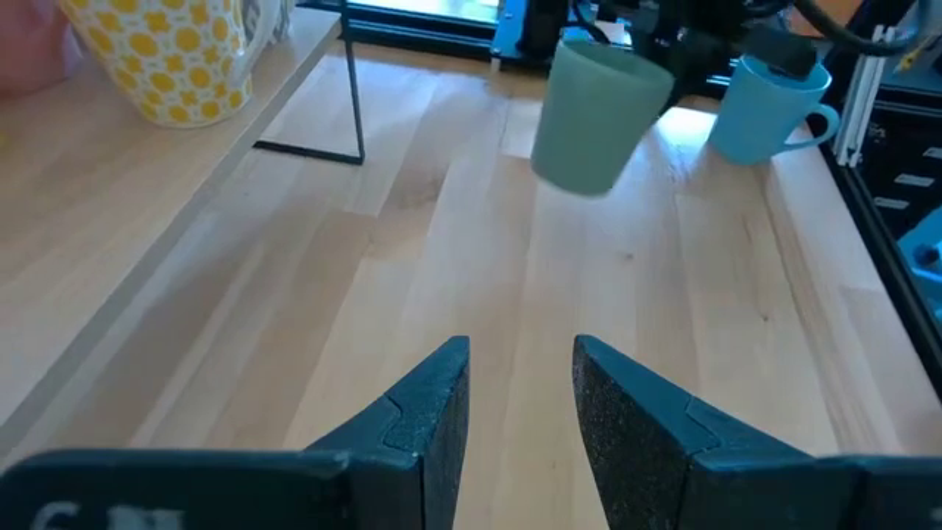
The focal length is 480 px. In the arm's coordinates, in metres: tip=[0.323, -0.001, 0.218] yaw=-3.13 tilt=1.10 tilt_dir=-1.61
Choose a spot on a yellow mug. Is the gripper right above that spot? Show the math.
Yellow mug: at (174, 53)
Going straight down, the gripper lands: below the picture
Offset right in the picture ≈ -0.160 m
Offset up in the picture ≈ 0.182 m
Picture right, in the arm's axes = (cos(yaw), sin(yaw)) = (cos(-3.13), sin(-3.13)) = (-1.000, -0.012)
Picture up, in the arm's axes = (-sin(yaw), cos(yaw)) = (0.012, -1.000)
Move = offset right * picture right + offset up * picture up = -0.160 * (-1.000, -0.012) + 0.182 * (0.012, -1.000) = (0.162, -0.180) m
Goal = tip + move = (0.323, -0.001) + (0.162, -0.180) = (0.485, -0.181) m
Distance to move = sqrt(0.162^2 + (-0.180)^2) = 0.242 m
Lined up (within 0.02 m)? 0.242 >= 0.02, so no
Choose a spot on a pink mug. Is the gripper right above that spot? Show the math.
Pink mug: at (40, 56)
Going straight down, the gripper lands: below the picture
Offset right in the picture ≈ -0.259 m
Offset up in the picture ≈ 0.217 m
Picture right, in the arm's axes = (cos(yaw), sin(yaw)) = (cos(-3.13), sin(-3.13)) = (-1.000, -0.012)
Picture up, in the arm's axes = (-sin(yaw), cos(yaw)) = (0.012, -1.000)
Move = offset right * picture right + offset up * picture up = -0.259 * (-1.000, -0.012) + 0.217 * (0.012, -1.000) = (0.262, -0.214) m
Goal = tip + move = (0.323, -0.001) + (0.262, -0.214) = (0.585, -0.215) m
Distance to move = sqrt(0.262^2 + (-0.214)^2) = 0.338 m
Lined up (within 0.02 m)? 0.338 >= 0.02, so no
